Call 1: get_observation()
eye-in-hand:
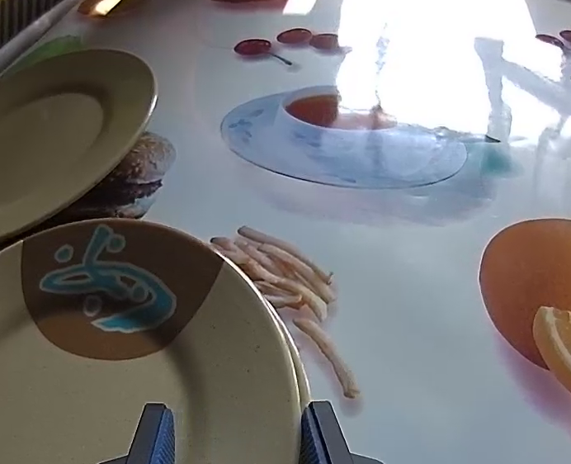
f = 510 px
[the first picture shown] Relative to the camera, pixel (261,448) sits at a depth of 11.6 centimeters.
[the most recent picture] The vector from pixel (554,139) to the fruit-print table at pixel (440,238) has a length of 8.4 centimeters.
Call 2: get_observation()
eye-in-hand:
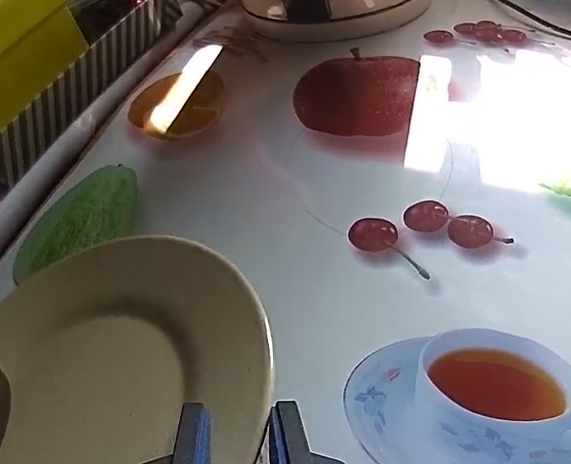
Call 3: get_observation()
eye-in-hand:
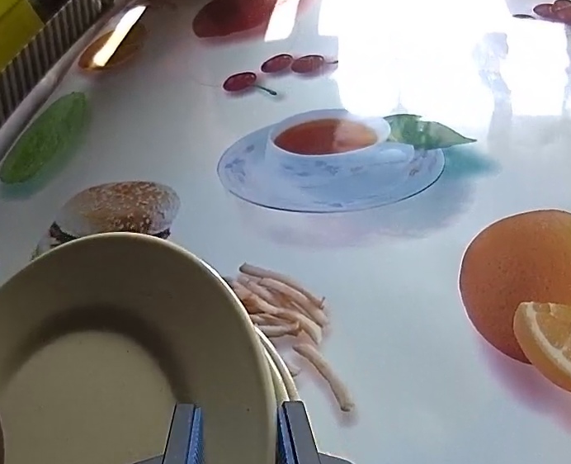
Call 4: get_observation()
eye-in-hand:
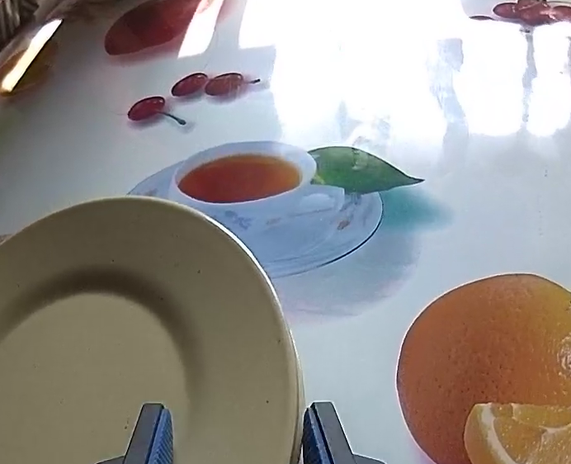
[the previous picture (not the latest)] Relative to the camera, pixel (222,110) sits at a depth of 28.4 centimeters.
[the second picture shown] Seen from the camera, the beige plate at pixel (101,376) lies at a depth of 15.3 centimeters.
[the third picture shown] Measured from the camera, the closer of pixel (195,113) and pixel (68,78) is pixel (195,113).
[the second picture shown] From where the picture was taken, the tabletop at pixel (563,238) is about 19.3 centimeters away.
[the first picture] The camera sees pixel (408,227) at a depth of 18.2 centimeters.
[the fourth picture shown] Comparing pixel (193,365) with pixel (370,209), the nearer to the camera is pixel (193,365).
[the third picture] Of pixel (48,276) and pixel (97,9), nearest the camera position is pixel (48,276).
